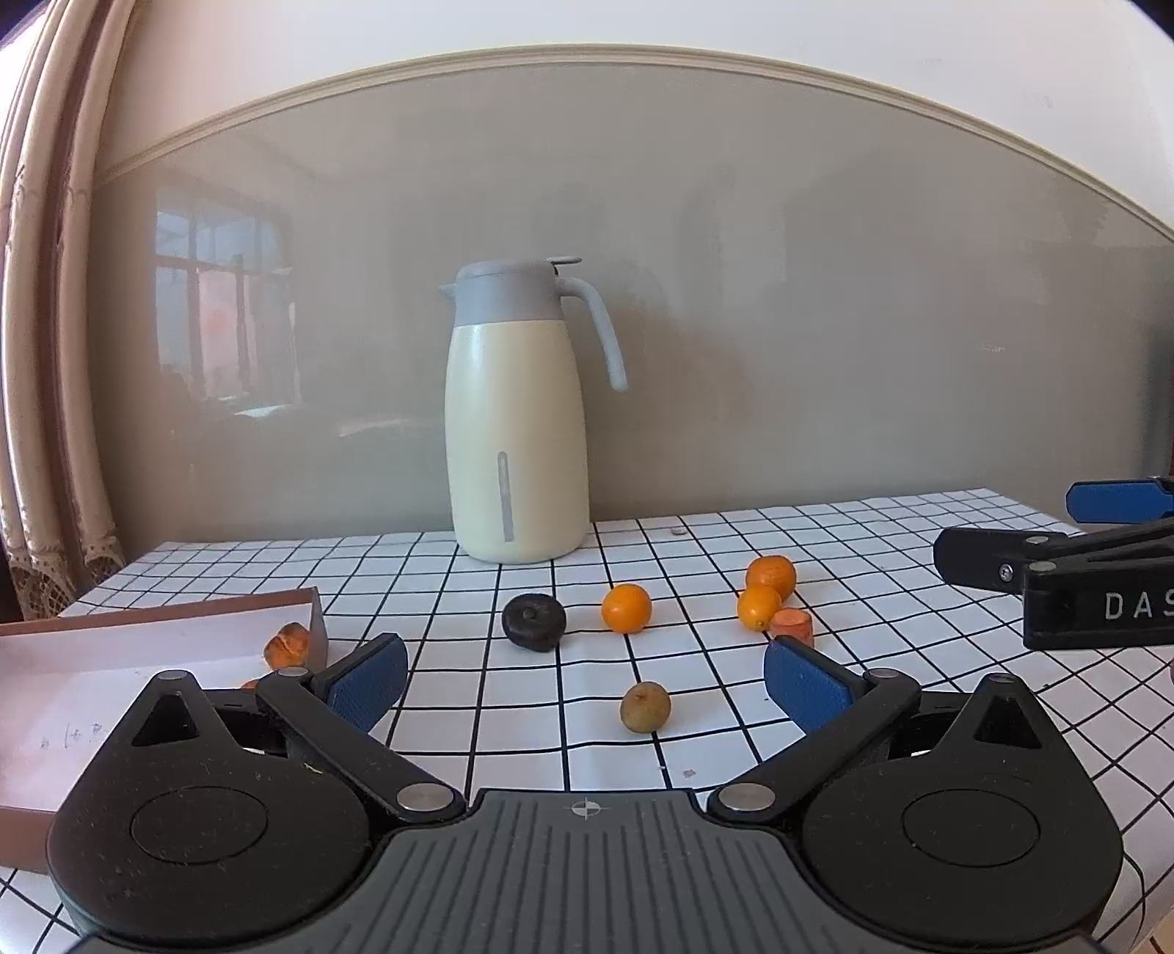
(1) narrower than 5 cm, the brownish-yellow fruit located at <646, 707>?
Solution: yes
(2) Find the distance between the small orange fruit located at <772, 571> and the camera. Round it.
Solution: 38 cm
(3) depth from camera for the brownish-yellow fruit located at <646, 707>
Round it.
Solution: 26 cm
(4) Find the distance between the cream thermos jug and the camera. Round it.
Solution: 46 cm
